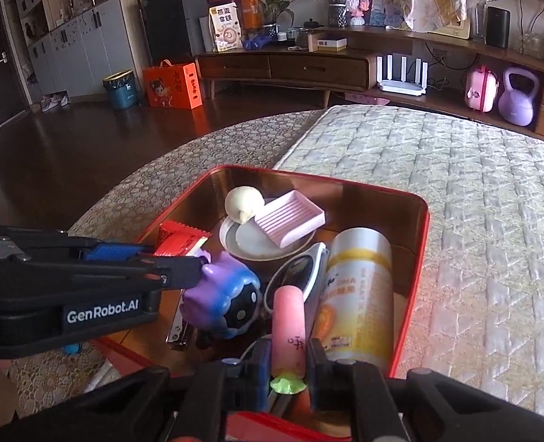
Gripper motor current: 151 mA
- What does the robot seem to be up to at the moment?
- It seems to be picking up a pink object from, or putting it into, a box of assorted items.
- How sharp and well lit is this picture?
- Fairly clear, with soft indoor light
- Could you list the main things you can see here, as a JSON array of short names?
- ["black robot gripper", "red-rimmed box", "pink tube-shaped object", "white and yellow canister", "purple and blue rounded object", "pink and white block", "small cream ball", "quilted cover", "wooden cabinet", "white router", "purple kettlebell", "orange bag"]
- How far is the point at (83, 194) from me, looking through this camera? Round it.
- About 156 cm.
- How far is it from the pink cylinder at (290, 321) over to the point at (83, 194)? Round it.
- About 171 cm.
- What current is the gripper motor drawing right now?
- 151 mA
